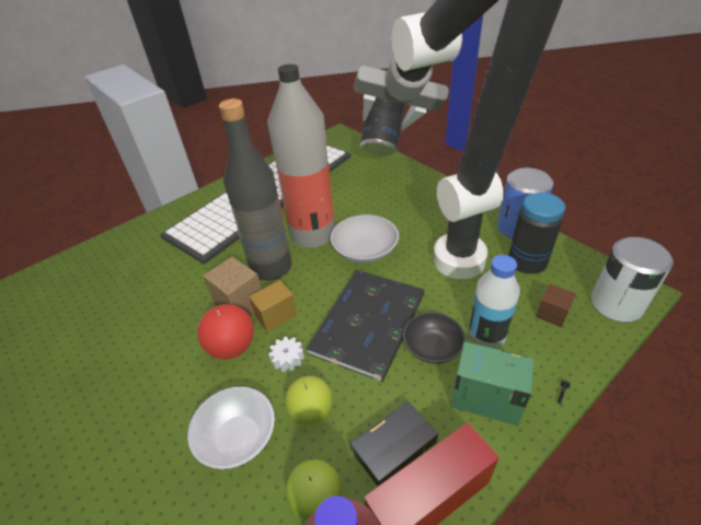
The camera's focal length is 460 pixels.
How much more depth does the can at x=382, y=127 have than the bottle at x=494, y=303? about 285mm
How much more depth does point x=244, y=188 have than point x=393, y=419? about 90mm
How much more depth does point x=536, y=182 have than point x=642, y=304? about 114mm
